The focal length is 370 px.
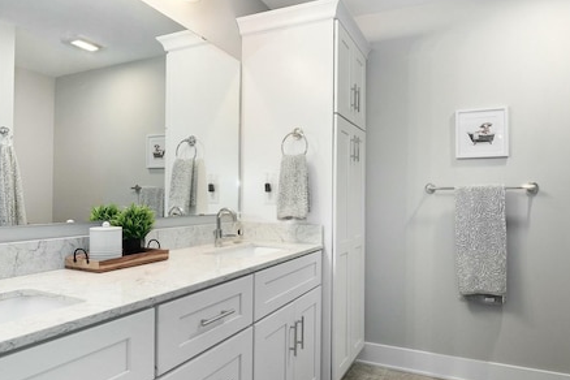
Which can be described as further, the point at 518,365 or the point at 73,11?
the point at 518,365

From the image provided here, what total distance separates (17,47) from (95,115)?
1.03ft

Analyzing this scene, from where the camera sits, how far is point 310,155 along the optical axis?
6.80 ft

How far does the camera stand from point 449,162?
7.57 ft

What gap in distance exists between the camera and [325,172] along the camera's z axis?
2029mm

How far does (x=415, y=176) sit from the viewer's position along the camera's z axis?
94.8 inches

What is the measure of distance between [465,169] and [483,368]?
4.16ft

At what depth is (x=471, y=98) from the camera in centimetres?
226

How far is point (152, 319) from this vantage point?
3.18ft

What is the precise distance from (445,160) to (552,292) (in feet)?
3.33

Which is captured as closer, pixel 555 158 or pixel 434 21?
pixel 555 158

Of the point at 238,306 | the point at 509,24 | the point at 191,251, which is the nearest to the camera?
the point at 238,306

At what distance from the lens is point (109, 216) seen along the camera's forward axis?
156 centimetres

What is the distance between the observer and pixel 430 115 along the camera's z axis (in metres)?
2.38

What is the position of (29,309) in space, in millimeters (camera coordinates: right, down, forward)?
(-695, 330, 1066)

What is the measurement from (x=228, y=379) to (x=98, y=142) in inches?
41.2

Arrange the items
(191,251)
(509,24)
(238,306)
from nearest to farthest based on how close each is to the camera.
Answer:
(238,306) < (191,251) < (509,24)

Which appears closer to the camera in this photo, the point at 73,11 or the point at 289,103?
the point at 73,11

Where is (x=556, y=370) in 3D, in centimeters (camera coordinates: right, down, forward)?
(162, 108, 200)

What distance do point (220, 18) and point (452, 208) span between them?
6.00 ft

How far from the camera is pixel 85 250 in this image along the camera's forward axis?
1449mm

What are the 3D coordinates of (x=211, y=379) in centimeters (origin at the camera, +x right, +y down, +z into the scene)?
(-23, 60, 116)

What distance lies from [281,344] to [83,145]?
113 cm
